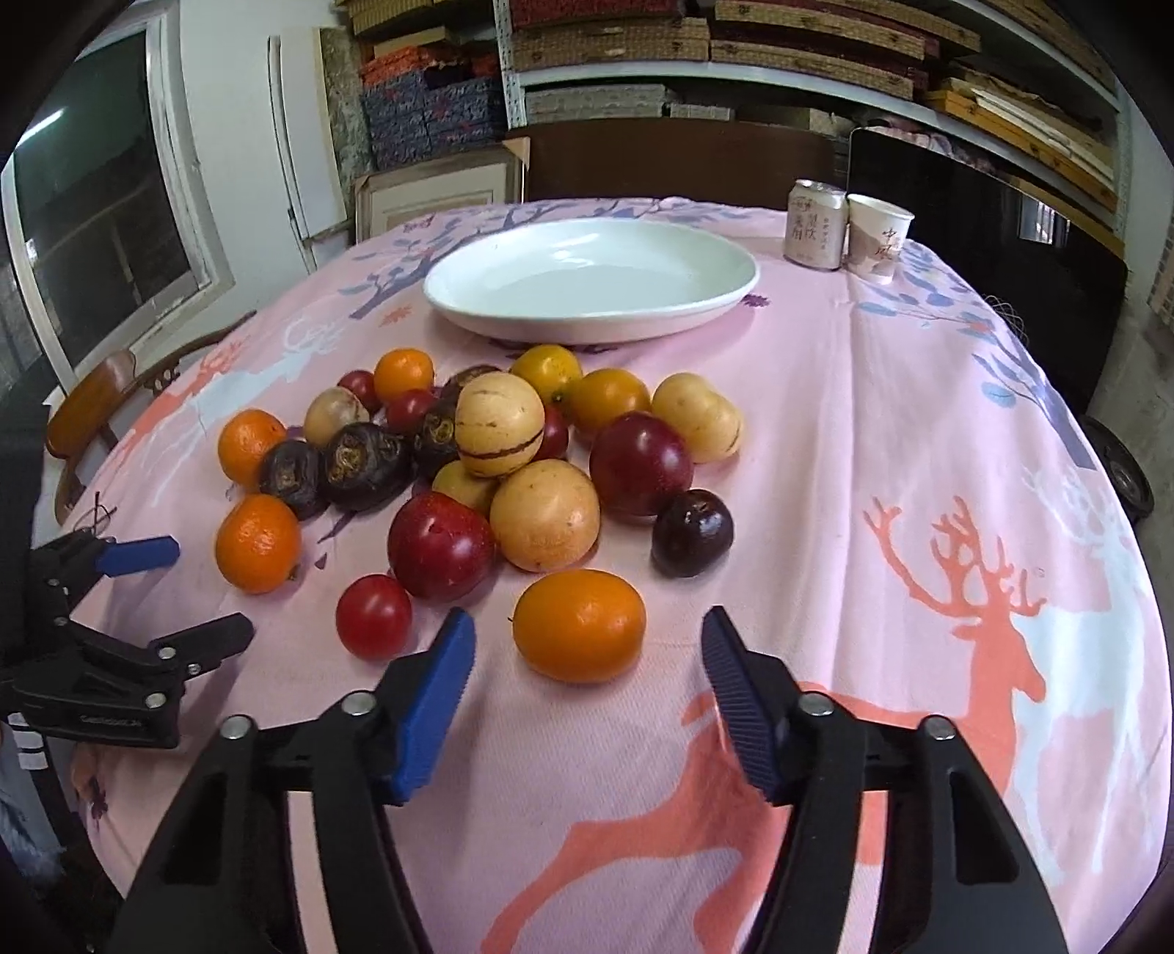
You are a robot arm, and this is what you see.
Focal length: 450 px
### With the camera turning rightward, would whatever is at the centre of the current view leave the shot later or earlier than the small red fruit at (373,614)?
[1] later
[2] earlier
1

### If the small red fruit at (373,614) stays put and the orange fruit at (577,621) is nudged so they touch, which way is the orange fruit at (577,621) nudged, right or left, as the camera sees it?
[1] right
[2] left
2

